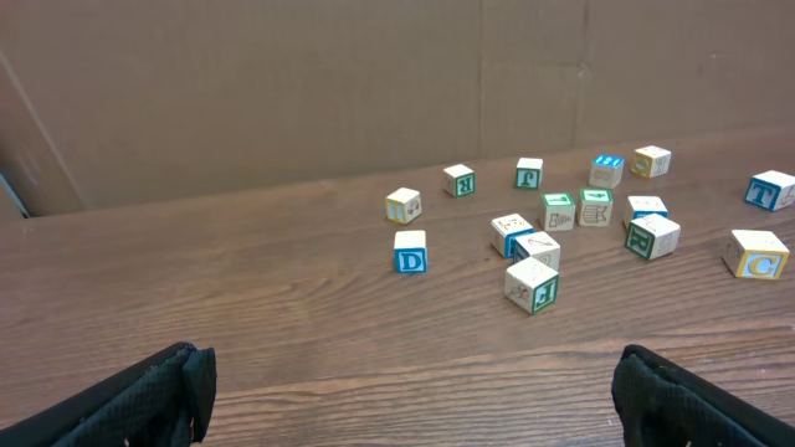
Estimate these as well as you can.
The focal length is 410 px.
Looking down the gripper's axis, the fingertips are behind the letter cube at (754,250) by 21 cm.
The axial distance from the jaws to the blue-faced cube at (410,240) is 27 cm.
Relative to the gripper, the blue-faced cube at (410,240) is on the right.
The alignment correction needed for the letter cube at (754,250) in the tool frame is 29 cm right and 9 cm down.
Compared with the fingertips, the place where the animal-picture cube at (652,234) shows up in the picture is higher.
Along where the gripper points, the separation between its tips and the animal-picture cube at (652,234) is 25 cm.
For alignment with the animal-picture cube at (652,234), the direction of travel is right.
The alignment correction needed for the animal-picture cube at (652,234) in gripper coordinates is 23 cm right and 9 cm down.
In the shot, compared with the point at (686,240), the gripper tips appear lower.
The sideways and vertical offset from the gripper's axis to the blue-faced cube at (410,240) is 1 cm right and 11 cm down.
